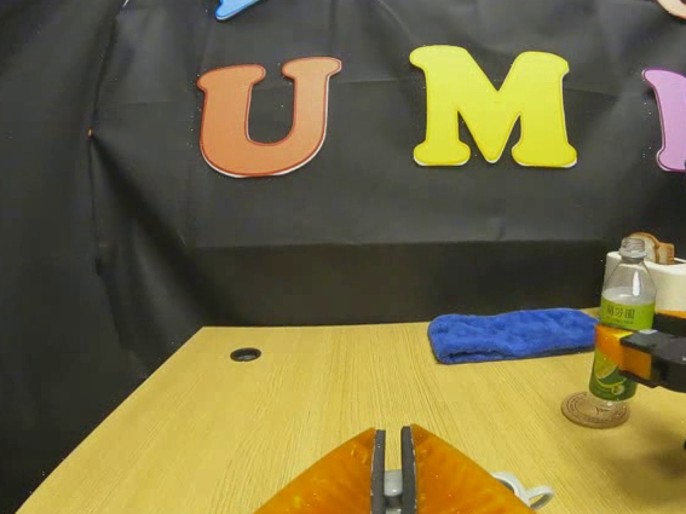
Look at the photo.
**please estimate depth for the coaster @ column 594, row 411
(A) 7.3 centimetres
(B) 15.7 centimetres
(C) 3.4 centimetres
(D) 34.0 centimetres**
D

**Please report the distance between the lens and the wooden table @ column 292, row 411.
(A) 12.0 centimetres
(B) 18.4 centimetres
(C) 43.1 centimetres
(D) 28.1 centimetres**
C

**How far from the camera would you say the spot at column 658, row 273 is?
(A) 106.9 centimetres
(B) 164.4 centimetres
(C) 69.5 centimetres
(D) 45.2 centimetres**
D

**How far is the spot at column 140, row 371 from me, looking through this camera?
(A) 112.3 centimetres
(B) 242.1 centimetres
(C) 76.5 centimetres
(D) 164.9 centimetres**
C

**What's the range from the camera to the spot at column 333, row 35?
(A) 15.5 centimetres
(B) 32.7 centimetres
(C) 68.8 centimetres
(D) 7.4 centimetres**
C

